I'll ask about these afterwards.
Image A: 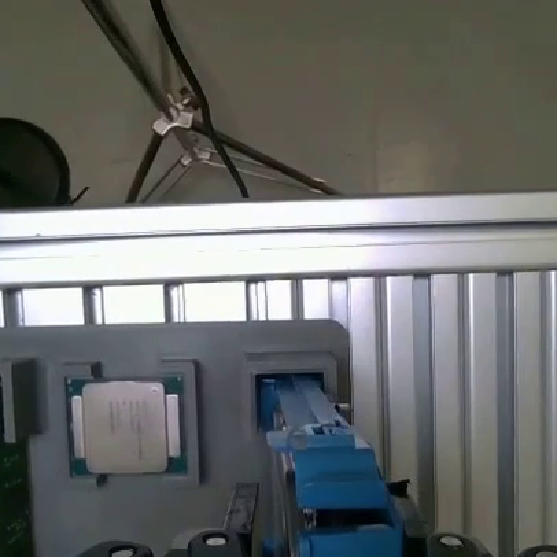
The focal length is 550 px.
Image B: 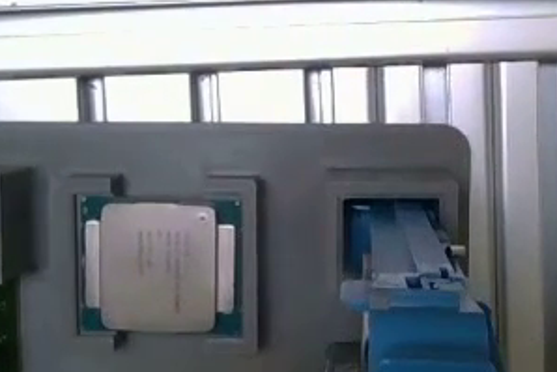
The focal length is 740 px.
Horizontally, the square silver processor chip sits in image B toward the left.
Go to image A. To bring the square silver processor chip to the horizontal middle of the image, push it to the right.
